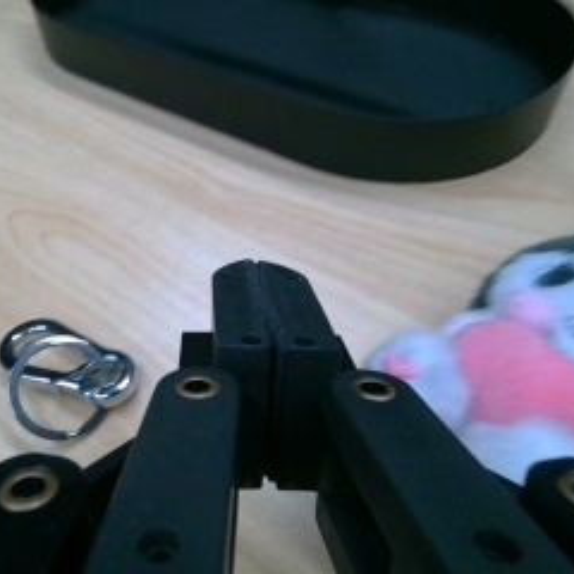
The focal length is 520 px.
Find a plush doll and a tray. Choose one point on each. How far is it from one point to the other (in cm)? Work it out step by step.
Plush doll: pixel (570, 369), depth ≈ 11.1 cm
Tray: pixel (376, 132), depth ≈ 19.3 cm
Difference in the image plane ≈ 7.7 cm
Depth difference = 19.3 − 11.1 = 8.2 cm
Straight-line distance = √(difference in the image plane² + depth difference²) = √(7.7² + 8.2²) = 11.2 cm
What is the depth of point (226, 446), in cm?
6.1
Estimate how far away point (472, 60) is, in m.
0.261
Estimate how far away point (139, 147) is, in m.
0.239
